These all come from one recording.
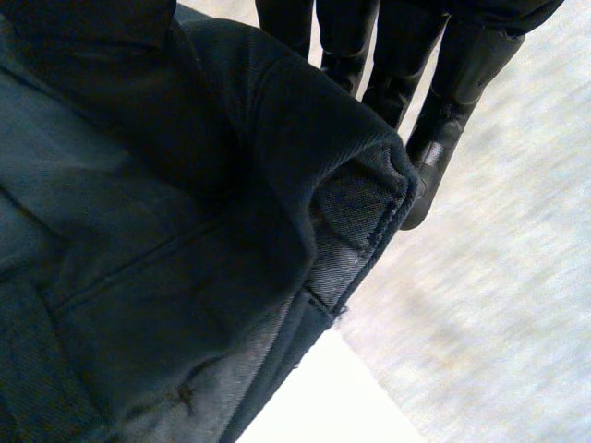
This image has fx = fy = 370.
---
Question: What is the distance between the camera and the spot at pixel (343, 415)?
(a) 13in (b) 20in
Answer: (b)

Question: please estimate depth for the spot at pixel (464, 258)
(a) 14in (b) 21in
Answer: (b)

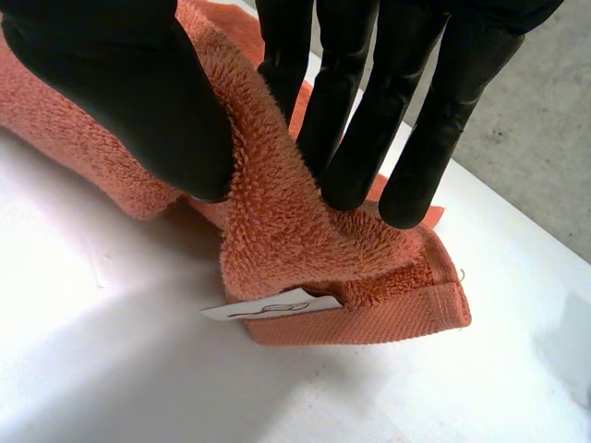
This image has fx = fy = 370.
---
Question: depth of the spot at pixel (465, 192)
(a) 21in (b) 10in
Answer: (a)

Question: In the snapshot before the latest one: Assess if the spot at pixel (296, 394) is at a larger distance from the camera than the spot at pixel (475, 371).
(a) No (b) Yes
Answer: (a)

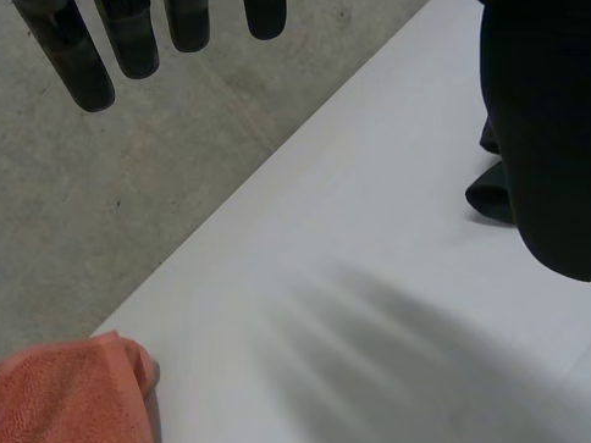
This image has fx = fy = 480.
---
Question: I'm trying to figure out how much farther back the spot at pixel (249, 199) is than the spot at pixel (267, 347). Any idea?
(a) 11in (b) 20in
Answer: (a)

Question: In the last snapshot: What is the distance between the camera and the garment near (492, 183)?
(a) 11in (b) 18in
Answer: (a)

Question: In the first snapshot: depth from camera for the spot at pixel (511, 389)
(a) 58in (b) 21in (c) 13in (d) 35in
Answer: (b)

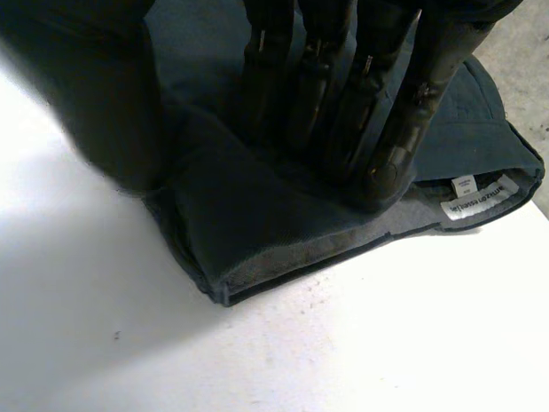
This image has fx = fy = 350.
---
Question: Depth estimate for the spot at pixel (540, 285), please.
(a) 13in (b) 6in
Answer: (a)

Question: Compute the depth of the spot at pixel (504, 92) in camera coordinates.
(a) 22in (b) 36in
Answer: (a)

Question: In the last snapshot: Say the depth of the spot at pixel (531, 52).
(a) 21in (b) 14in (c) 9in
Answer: (a)

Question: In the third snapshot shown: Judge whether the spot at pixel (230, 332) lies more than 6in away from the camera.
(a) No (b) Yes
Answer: (b)

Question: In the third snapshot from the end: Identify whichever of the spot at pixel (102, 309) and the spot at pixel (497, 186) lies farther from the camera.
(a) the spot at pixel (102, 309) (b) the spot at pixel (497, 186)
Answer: (b)

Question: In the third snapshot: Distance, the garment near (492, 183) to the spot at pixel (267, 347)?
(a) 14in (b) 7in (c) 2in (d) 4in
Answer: (b)

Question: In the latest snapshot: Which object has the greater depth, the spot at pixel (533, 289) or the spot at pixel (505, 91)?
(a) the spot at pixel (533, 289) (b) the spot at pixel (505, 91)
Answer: (b)

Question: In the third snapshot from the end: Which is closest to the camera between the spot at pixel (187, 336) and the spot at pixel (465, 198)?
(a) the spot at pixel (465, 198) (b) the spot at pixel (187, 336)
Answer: (b)

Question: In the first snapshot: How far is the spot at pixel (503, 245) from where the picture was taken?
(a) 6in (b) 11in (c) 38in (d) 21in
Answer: (d)

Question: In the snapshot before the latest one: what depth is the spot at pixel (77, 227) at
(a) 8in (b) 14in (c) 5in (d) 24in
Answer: (d)

